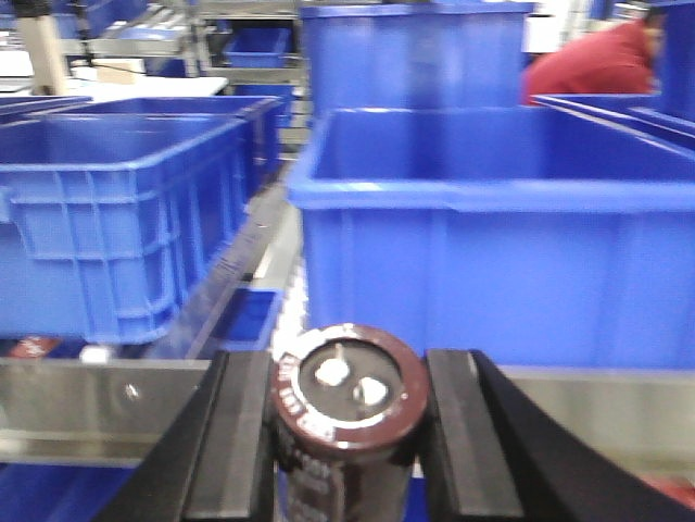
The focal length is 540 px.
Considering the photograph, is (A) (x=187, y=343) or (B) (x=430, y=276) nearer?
(B) (x=430, y=276)

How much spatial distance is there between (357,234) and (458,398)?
12.39 inches

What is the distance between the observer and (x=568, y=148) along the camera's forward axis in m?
0.729

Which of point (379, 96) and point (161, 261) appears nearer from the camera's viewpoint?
point (161, 261)

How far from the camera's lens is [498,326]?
43.0 cm

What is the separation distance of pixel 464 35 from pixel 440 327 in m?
0.524

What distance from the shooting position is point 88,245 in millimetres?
470

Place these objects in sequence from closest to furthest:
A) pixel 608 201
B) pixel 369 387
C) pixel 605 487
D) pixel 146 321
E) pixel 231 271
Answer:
1. pixel 605 487
2. pixel 369 387
3. pixel 608 201
4. pixel 146 321
5. pixel 231 271

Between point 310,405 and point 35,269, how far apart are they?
0.474m

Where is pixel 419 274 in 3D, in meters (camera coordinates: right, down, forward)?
(0.056, 0.024, 0.418)

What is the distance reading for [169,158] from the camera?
512 millimetres

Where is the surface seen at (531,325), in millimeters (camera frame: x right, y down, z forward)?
(145, 65, 427)

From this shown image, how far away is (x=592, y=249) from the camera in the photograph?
0.396 metres

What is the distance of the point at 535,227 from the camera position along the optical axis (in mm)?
391

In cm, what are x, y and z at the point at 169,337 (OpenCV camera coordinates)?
(-16.9, 9.0, 51.4)

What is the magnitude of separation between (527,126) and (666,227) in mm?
447

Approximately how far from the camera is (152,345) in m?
0.505

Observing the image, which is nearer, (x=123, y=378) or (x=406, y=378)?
(x=406, y=378)

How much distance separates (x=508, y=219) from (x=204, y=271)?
15.07 inches

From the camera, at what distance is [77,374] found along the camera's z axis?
1.446 feet

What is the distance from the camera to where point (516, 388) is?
0.095 metres

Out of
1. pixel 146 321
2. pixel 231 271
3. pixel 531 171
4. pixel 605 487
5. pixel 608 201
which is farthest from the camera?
pixel 531 171

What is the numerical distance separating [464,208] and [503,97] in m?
0.507
